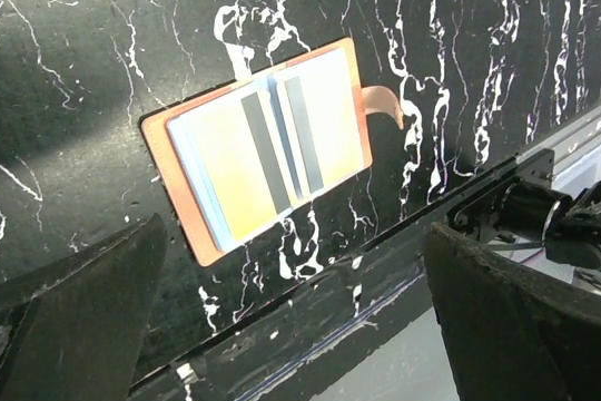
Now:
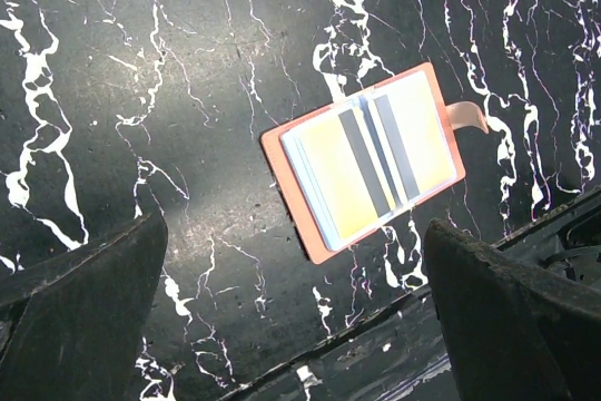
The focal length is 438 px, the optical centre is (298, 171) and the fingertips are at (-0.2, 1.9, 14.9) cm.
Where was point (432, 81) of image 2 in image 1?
[351, 61]
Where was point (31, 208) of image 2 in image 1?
out of view
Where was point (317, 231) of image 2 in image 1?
[207, 230]
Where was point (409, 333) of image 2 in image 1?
[297, 319]
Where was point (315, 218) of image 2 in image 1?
[205, 217]
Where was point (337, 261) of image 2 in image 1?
[228, 260]
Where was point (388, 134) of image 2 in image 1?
[297, 121]
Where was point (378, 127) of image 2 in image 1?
[286, 114]
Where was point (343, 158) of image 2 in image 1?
[242, 150]
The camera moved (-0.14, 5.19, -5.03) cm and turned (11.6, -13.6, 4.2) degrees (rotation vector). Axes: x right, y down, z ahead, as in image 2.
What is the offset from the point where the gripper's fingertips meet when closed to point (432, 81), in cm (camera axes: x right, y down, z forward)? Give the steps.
Same point in image 1: (351, 61)
Lens distortion: small
With the camera's turn undone = (351, 61) rotated by (-11.6, 13.6, -4.2) degrees = (453, 141)
Disparity in y = 141 - 81 = 60 px
Pixels from centre = 141 - 171 = -30 px
Depth = (focal length * move down - pixels from centre * move ahead) / disparity = (438 * 5.19 - (-30) * (-5.03)) / 60 = (2273.22 - 150.9) / 60 = 2122.32 / 60 = 35.4 cm
Right of the camera = (x - centre x) * depth / focal length = (432 - 298) * 35.4 / 438 = 10.8 cm
Down from the camera = (y - centre y) * depth / focal length = (81 - 171) * 35.4 / 438 = -7.3 cm
Offset = (right, down, depth) - fingertips = (10.8, -7.3, 35.4) - (-0.2, 1.9, 14.9) = (11.0, -9.2, 20.5) cm
Would the fingertips close on that exact spot? no
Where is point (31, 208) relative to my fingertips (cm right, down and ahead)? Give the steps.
Same point in image 1: out of view, so can't triangulate
Estimated depth: about 25.5 cm
Right of the camera: about -15.7 cm
Down from the camera: about 2.2 cm
Offset = (right, down, depth) - fingertips = (-15.7, 2.2, 25.5) - (-0.2, 1.9, 14.9) = (-15.5, 0.3, 10.6) cm
Would the fingertips close on that exact spot? no
